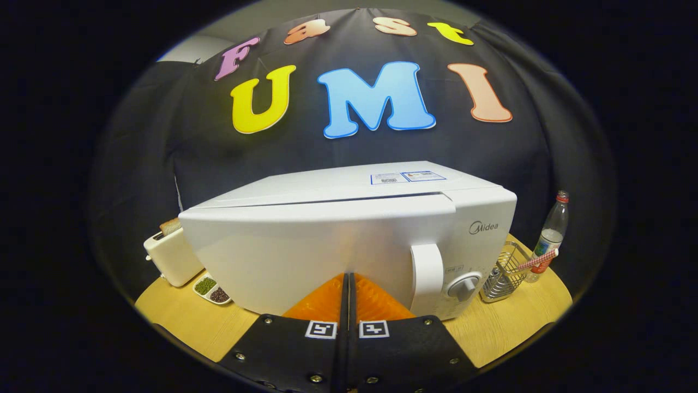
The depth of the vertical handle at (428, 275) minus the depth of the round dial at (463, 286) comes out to -28 mm.
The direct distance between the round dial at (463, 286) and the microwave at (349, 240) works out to 129 mm.
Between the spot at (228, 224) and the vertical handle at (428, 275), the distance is 172 mm.
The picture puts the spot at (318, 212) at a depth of 124 mm.
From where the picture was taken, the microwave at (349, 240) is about 126 mm away.
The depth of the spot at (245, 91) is 485 mm.
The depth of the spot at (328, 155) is 548 mm.
